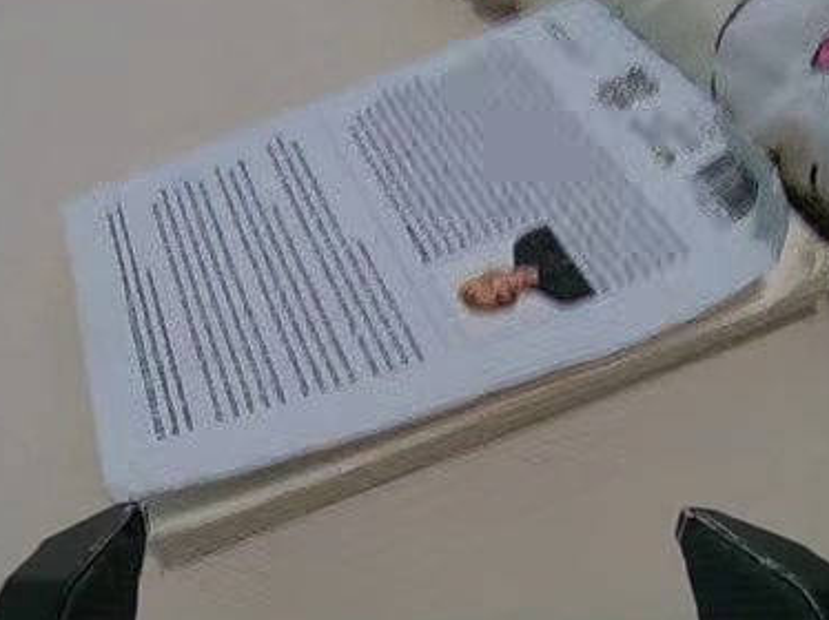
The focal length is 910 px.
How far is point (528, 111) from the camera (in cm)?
29.6
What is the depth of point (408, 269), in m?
0.269
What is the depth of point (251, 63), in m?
0.370
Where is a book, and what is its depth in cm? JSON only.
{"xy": [442, 253], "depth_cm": 27.0}
